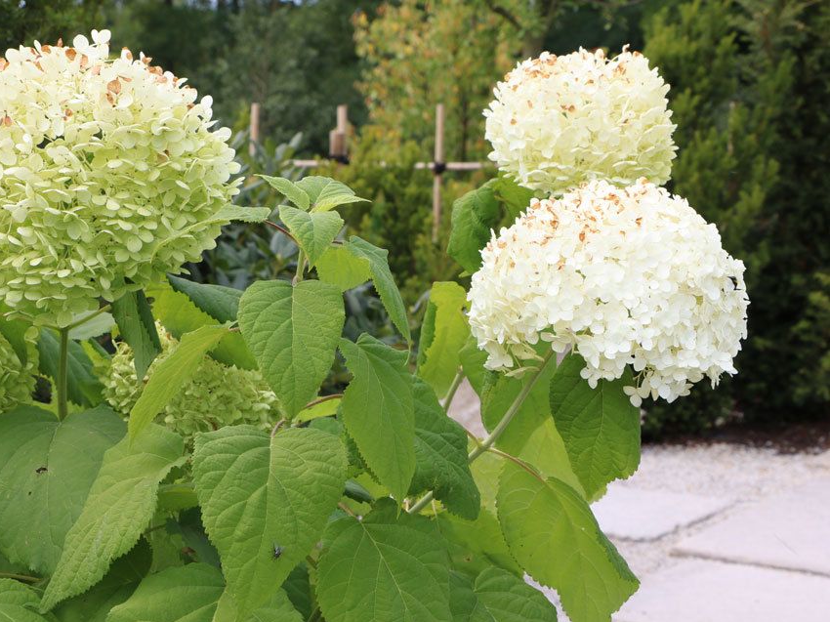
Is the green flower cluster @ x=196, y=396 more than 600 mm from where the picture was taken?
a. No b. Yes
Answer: b
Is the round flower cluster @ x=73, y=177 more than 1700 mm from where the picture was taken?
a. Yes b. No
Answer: b
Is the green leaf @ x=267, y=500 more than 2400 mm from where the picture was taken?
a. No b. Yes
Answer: a
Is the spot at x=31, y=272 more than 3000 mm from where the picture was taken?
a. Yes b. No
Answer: b
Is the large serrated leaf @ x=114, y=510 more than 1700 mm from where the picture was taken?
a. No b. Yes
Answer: a
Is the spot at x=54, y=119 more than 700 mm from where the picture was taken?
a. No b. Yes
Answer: b
